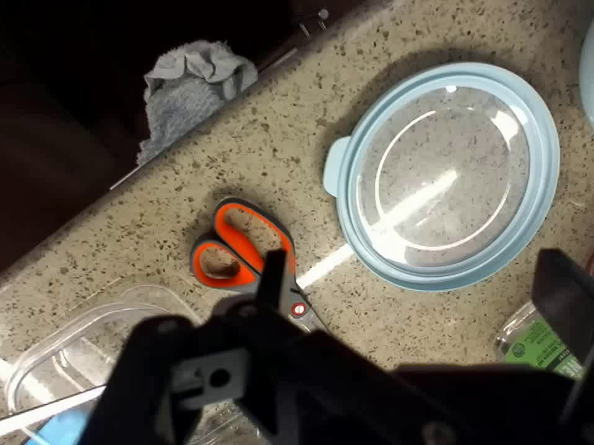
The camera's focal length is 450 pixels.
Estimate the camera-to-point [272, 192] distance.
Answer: I'd say 0.339 meters.
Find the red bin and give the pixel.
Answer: I can't tell, because I don't see any red bin.
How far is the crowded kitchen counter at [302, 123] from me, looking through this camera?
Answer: I'd say 0.324 meters.
